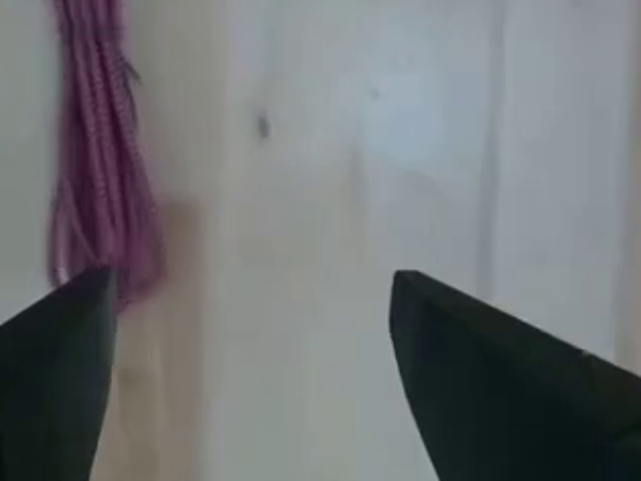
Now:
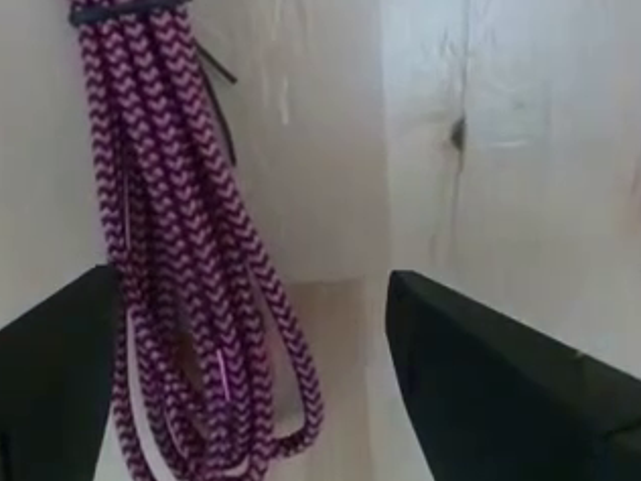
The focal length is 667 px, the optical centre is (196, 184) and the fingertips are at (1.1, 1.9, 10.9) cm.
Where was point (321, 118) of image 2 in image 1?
[189, 108]
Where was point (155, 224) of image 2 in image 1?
[88, 153]
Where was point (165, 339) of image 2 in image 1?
[85, 216]
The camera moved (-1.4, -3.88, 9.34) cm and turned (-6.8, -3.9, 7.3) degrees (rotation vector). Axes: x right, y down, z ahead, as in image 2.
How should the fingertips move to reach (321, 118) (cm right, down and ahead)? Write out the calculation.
In image 1: (189, 108)
Lens distortion: small
Without the rotation = (189, 108) rotated by (6.8, 3.9, -7.3) degrees = (220, 25)
Parallax in x = 220 - 321 = -101 px
Pixels from centre = 220 - 196 = 24 px
Depth = (focal length · move right - pixels from centre · move ahead) / parallax = (667 · (-1.4) - 24 · 9.34) / (-101) = (-933.8 - 224.16) / (-101) = -1157.96 / (-101) = 11.5 cm
Right of the camera = (x - centre x) · depth / focal length = (321 - 196) · 11.5 / 667 = 2.2 cm
Down from the camera = (y - centre y) · depth / focal length = (118 - 184) · 11.5 / 667 = -1.1 cm
Offset = (right, down, depth) - fingertips = (2.2, -1.1, 11.5) - (1.1, 1.9, 10.9) = (1.1, -3.0, 0.6) cm
If I closed now, would that point be between the fingertips? no
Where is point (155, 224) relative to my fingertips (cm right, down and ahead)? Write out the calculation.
In image 1: (88, 153)
Lens distortion: small
Without the rotation = (88, 153) rotated by (6.8, 3.9, -7.3) degrees = (125, 85)
Parallax in y = 85 - 224 = -139 px
Pixels from centre = 85 - 184 = -99 px
Depth = (focal length · move down - pixels from centre · move ahead) / parallax = (667 · (-3.88) - (-99) · 9.34) / (-139) = (-2587.96 - (-924.66)) / (-139) = -1663.3 / (-139) = 12.0 cm
Right of the camera = (x - centre x) · depth / focal length = (155 - 196) · 12.0 / 667 = -0.7 cm
Down from the camera = (y - centre y) · depth / focal length = (224 - 184) · 12.0 / 667 = 0.7 cm
Offset = (right, down, depth) - fingertips = (-0.7, 0.7, 12.0) - (1.1, 1.9, 10.9) = (-1.8, -1.2, 1.1) cm
If I closed now, would that point be between the fingertips? maybe
